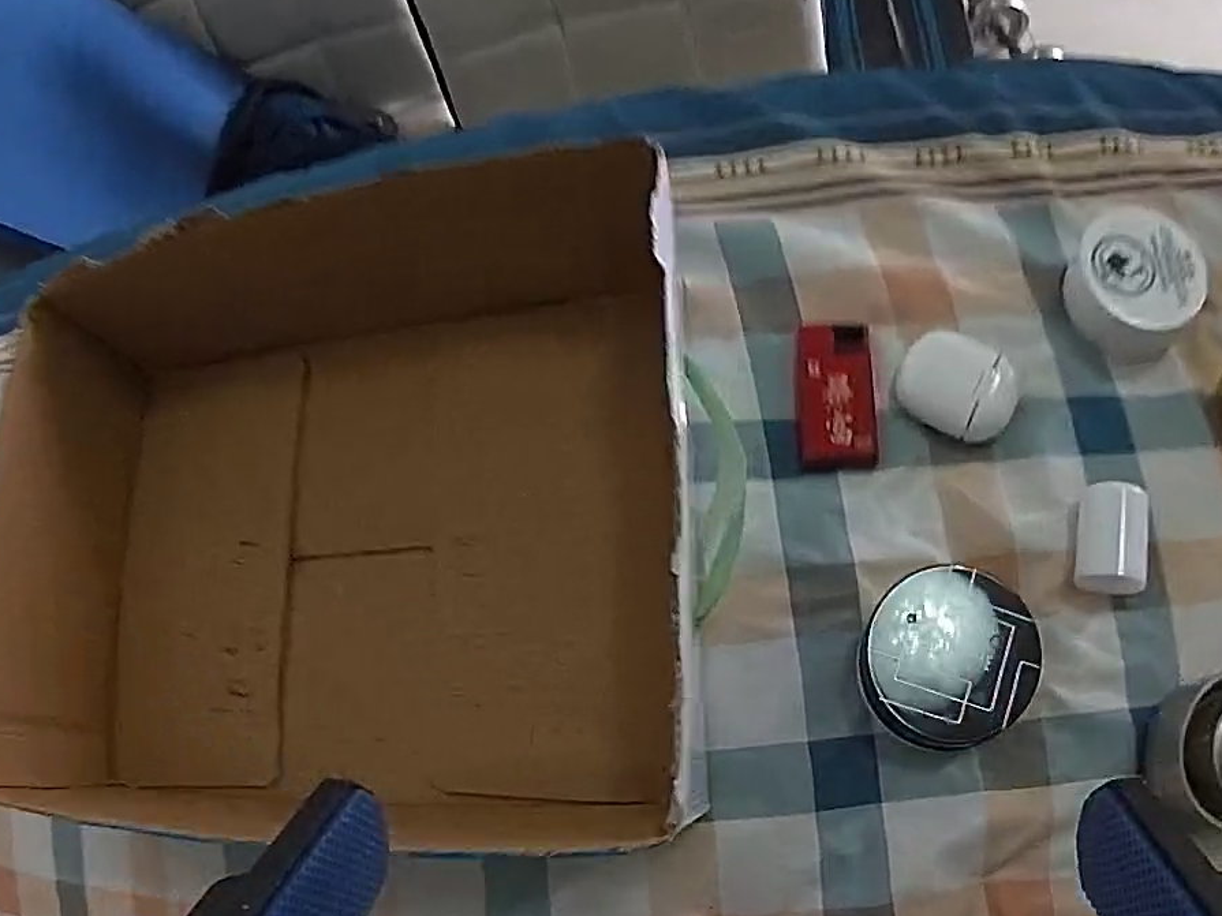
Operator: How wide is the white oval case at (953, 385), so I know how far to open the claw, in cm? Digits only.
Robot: 5.8
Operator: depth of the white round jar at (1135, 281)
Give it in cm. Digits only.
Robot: 35.5
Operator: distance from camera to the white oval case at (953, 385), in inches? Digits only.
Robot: 14.4
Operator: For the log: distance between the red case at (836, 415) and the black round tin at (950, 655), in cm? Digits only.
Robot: 12.0
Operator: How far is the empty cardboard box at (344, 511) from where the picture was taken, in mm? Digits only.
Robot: 383
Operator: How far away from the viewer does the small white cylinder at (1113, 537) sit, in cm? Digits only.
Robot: 34.3
